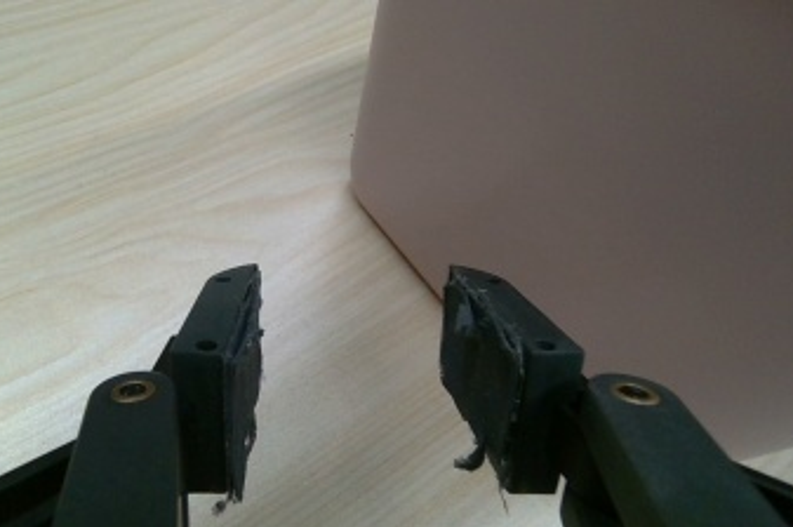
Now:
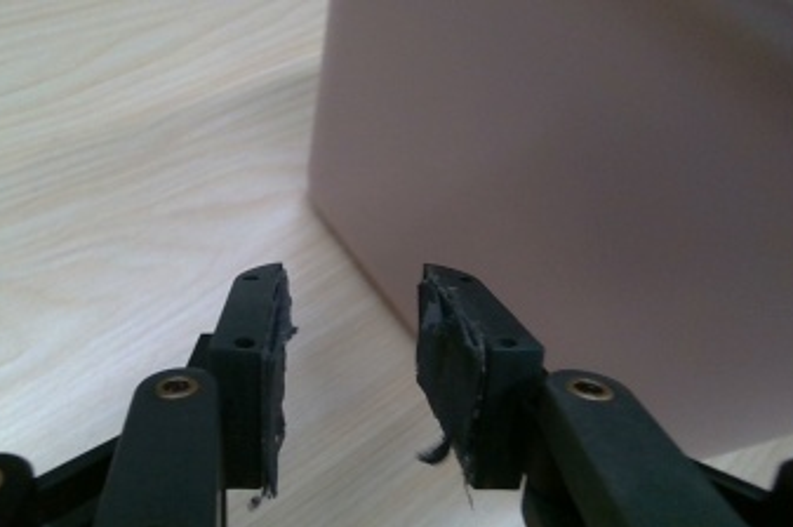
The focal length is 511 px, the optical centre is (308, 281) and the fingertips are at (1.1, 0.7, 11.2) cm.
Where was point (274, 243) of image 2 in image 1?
[318, 236]
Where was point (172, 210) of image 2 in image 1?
[216, 205]
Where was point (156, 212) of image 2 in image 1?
[199, 207]
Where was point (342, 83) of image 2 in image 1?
[386, 81]
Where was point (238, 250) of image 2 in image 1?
[283, 244]
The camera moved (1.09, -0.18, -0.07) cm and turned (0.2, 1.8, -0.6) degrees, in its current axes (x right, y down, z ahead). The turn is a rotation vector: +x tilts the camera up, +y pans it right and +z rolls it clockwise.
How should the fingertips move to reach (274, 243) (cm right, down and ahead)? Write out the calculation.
Same point in image 1: (318, 236)
Lens distortion: small
Corrected for the turn = (318, 236) rotated by (-0.2, -1.8, 0.6) degrees = (302, 238)
Shift in x = 302 − 274 = 28 px
Pixels from centre = 302 − 308 = -6 px
Depth = (focal length × move right − pixels from centre × move ahead) ÷ shift = (511 × 1.09 − (-6) × (-0.07)) ÷ 28 = (556.99 − 0.42) ÷ 28 = 556.57 ÷ 28 = 19.9 cm
Right of the camera = (x − centre x) × depth ÷ focal length = (274 − 308) × 19.9 ÷ 511 = -1.3 cm
Down from the camera = (y − centre y) × depth ÷ focal length = (243 − 281) × 19.9 ÷ 511 = -1.5 cm
From the fingertips = (right, down, depth) − fingertips = (-1.3, -1.5, 19.9) − (1.1, 0.7, 11.2) = (-2.4, -2.2, 8.7) cm
Is that point where the fingertips would close? no
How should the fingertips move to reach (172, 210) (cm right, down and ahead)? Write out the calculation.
Same point in image 1: (216, 205)
Lens distortion: small
Corrected for the turn = (216, 205) rotated by (-0.2, -1.8, 0.6) degrees = (200, 205)
Shift in x = 200 − 172 = 28 px
Pixels from centre = 200 − 308 = -108 px
Depth = (focal length × move right − pixels from centre × move ahead) ÷ shift = (511 × 1.09 − (-108) × (-0.07)) ÷ 28 = (556.99 − 7.56) ÷ 28 = 549.43 ÷ 28 = 19.6 cm
Right of the camera = (x − centre x) × depth ÷ focal length = (172 − 308) × 19.6 ÷ 511 = -5.2 cm
Down from the camera = (y − centre y) × depth ÷ focal length = (210 − 281) × 19.6 ÷ 511 = -2.7 cm
From the fingertips = (right, down, depth) − fingertips = (-5.2, -2.7, 19.6) − (1.1, 0.7, 11.2) = (-6.3, -3.4, 8.4) cm
Is that point where the fingertips would close? no
